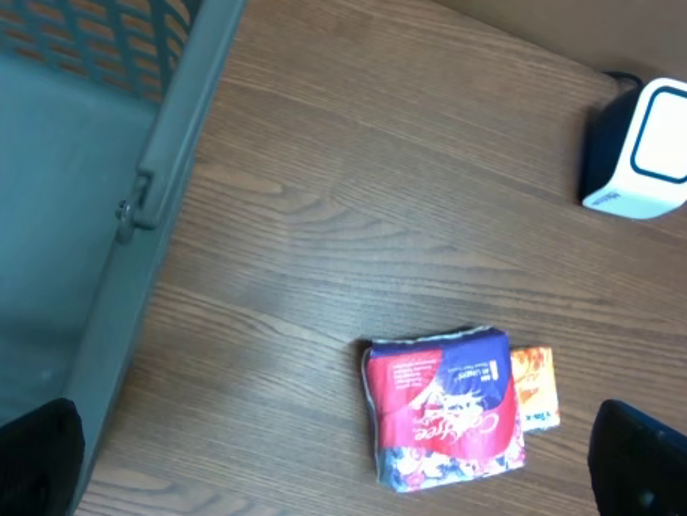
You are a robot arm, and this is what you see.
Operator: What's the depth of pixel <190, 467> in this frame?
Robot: Somewhere near 424 millimetres.
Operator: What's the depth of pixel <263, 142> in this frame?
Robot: Somewhere near 475 millimetres.
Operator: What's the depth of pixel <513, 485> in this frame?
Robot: Somewhere near 484 millimetres.
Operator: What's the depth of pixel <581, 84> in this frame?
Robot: Somewhere near 559 millimetres.
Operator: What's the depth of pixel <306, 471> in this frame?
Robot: Somewhere near 445 millimetres.
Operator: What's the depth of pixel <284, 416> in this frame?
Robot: Somewhere near 447 millimetres.
